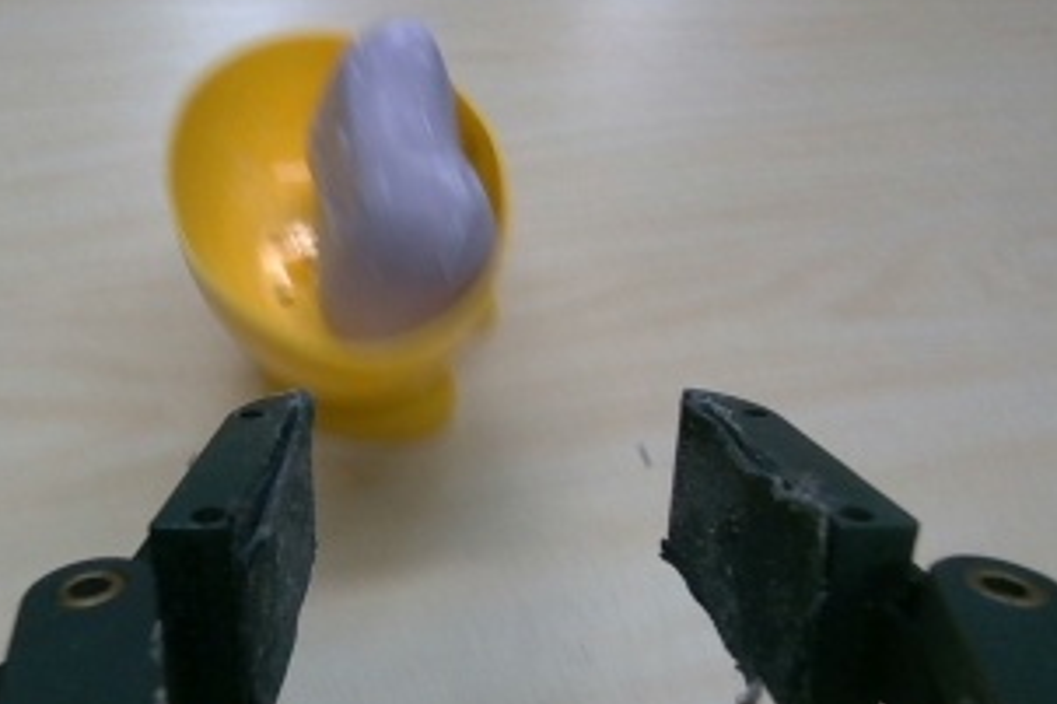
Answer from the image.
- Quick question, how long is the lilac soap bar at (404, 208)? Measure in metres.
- 0.066 metres
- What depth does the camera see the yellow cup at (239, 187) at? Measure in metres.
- 0.201 metres
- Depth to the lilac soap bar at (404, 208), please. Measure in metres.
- 0.148 metres
